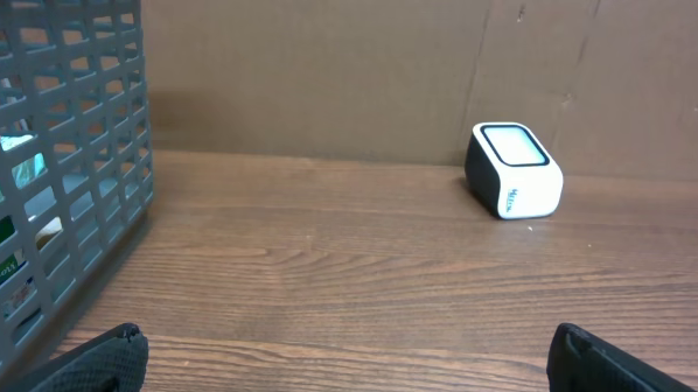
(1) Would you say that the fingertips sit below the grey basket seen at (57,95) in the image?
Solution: yes
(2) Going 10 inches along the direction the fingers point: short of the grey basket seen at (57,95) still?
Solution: no
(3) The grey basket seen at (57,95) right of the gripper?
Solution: no
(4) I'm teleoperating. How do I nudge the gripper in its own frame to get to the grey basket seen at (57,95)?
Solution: 7.2 inches left, then 1.3 inches up, then 7.0 inches forward
